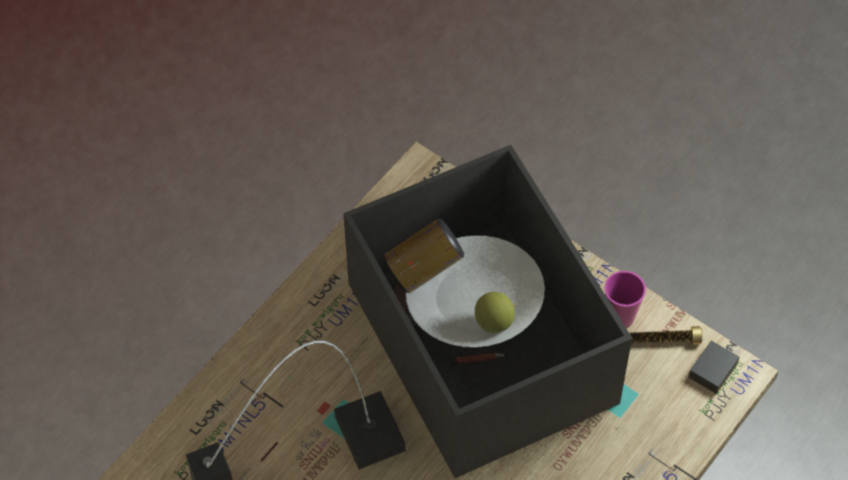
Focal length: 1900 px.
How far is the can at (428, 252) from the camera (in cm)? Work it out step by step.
True size: about 11.3 cm
Opposite edges: (393, 276), (453, 236)
Size in pixels = sqrt((453 - 393)^2 + (276 - 236)^2) = 72 px
Depth = focal length * true size / size in pixels = 1900 * 11.3 / 72 = 298.2 cm
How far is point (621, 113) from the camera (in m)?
4.149
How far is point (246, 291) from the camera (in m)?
3.914
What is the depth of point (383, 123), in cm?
413.7
